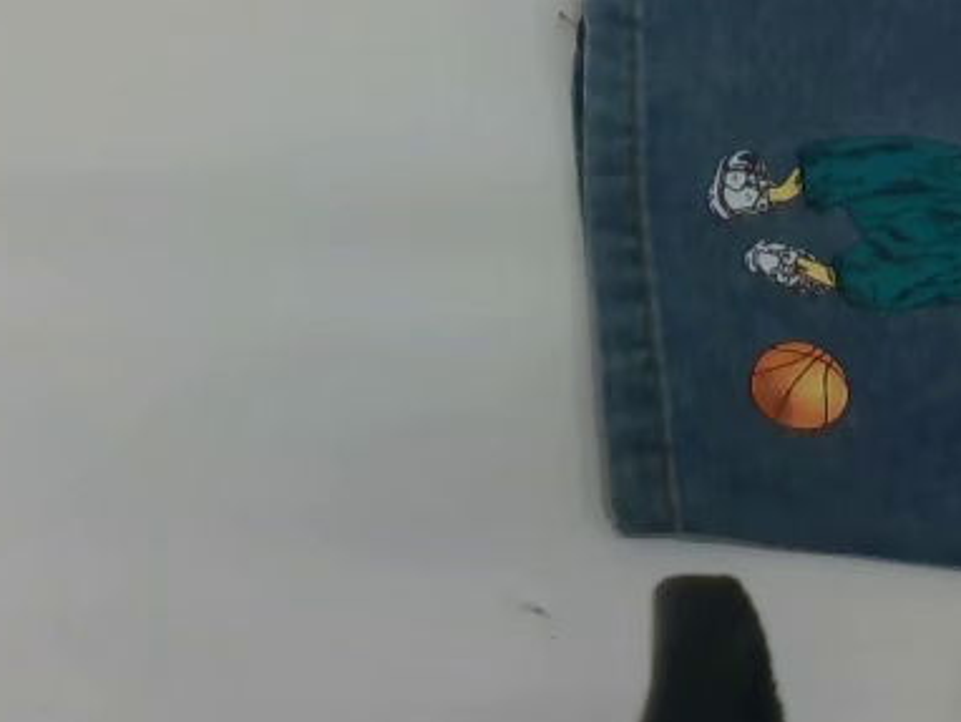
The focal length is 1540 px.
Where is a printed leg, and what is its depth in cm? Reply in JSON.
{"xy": [796, 267], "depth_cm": 47.7}
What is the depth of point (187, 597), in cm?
44.3
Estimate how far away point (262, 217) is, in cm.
50.5
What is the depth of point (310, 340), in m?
0.480
